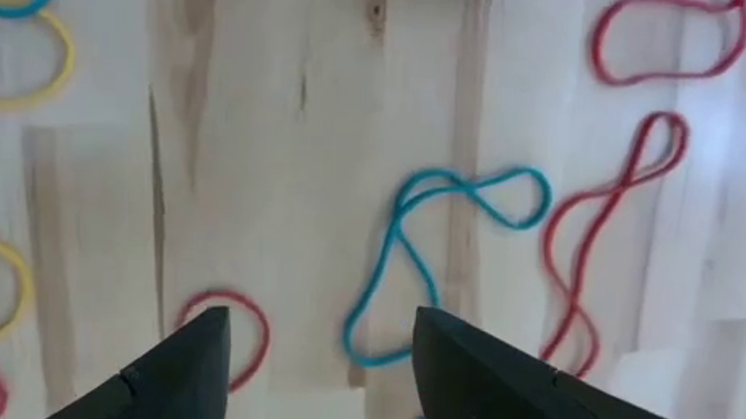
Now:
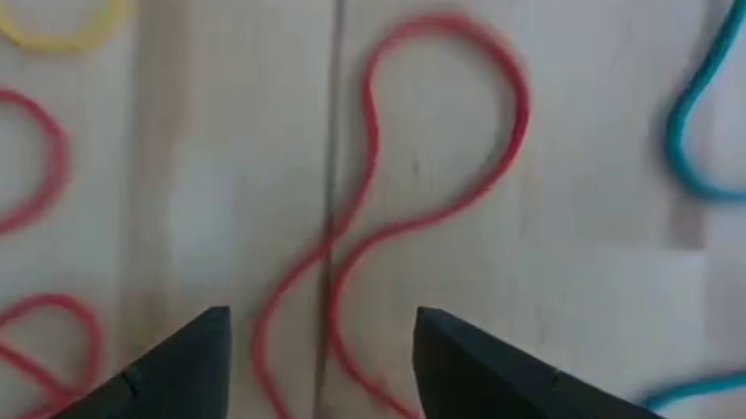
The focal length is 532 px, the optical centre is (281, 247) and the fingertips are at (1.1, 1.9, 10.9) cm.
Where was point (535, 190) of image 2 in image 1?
[277, 370]
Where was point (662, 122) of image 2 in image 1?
[341, 329]
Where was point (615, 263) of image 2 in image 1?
[320, 399]
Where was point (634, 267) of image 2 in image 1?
[330, 399]
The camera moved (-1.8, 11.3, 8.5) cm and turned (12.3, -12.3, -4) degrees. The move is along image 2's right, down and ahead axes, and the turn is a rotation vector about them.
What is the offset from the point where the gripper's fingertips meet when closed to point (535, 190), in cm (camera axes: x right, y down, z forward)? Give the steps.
Same point in image 1: (277, 370)
Lens distortion: small
With the camera's turn undone = (277, 370) rotated by (-12.3, 12.3, 4) degrees = (384, 507)
Parallax in y = 507 - 190 = 317 px
Pixels from centre = 507 - 247 = 260 px
Depth = (focal length × move down - pixels from centre × move ahead) / parallax = (532 × 11.3 - 260 × 8.5) / 317 = (6011.6 - 2210) / 317 = 3801.6 / 317 = 12.0 cm
Right of the camera = (x - centre x) × depth / focal length = (535 - 281) × 12.0 / 532 = 5.7 cm
Down from the camera = (y - centre y) × depth / focal length = (190 - 247) × 12.0 / 532 = -1.3 cm
Offset = (right, down, depth) - fingertips = (5.7, -1.3, 12.0) - (1.1, 1.9, 10.9) = (4.6, -3.2, 1.1) cm
If I closed now, would that point be between the fingertips? no
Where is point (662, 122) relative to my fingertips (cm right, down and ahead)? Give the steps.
Same point in image 1: (341, 329)
Lens distortion: small
With the camera's turn undone = (341, 329) rotated by (-12.3, 12.3, 4) degrees = (458, 469)
Parallax in y = 469 - 122 = 347 px
Pixels from centre = 469 - 247 = 222 px
Depth = (focal length × move down - pixels from centre × move ahead) / parallax = (532 × 11.3 - 222 × 8.5) / 347 = (6011.6 - 1887) / 347 = 4124.6 / 347 = 11.9 cm
Right of the camera = (x - centre x) × depth / focal length = (662 - 281) × 11.9 / 532 = 8.5 cm
Down from the camera = (y - centre y) × depth / focal length = (122 - 247) × 11.9 / 532 = -2.8 cm
Offset = (right, down, depth) - fingertips = (8.5, -2.8, 11.9) - (1.1, 1.9, 10.9) = (7.4, -4.7, 1.0) cm
If I closed now, would that point be between the fingertips? no
